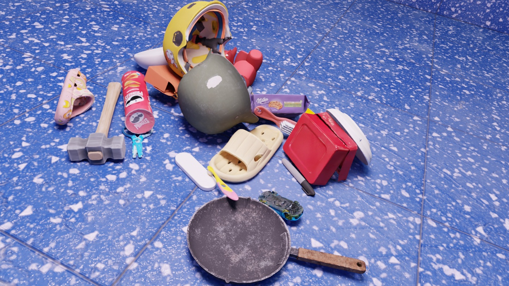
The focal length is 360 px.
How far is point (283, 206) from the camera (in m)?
0.787
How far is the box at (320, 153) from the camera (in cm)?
91.7
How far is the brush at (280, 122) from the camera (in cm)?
99.9
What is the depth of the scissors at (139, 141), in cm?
91.2
